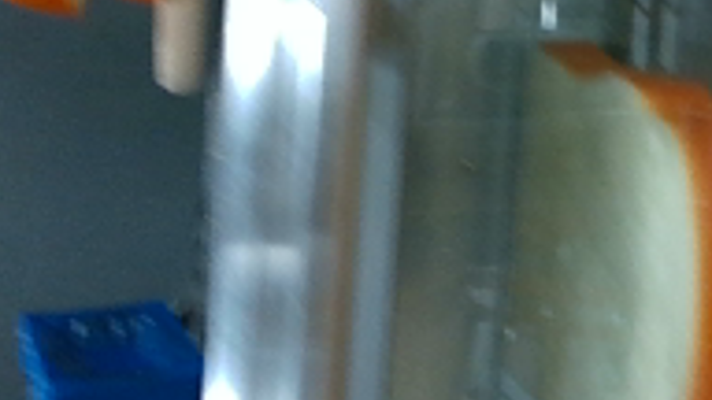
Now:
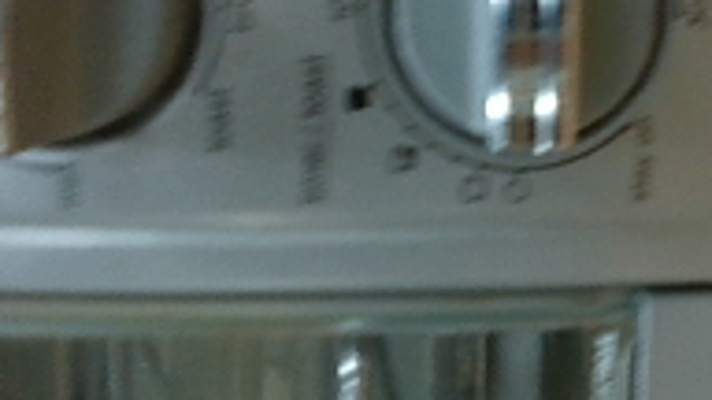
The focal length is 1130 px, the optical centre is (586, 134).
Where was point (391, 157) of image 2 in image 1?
out of view
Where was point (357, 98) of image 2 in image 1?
out of view
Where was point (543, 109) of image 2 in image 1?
out of view
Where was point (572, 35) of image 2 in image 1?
out of view
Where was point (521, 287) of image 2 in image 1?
out of view
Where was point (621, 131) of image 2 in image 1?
out of view
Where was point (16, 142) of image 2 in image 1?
out of view
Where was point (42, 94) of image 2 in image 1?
out of view
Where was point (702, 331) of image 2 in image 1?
out of view
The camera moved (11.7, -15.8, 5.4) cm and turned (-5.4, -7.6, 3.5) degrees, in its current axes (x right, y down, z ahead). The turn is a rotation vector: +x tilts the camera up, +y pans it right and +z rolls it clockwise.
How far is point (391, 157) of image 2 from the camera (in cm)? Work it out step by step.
Same point in image 1: out of view, so can't triangulate
Depth by eye ~ 15.6 cm
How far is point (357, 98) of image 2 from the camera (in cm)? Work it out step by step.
Same point in image 1: out of view, so can't triangulate
Depth by eye ~ 15.4 cm
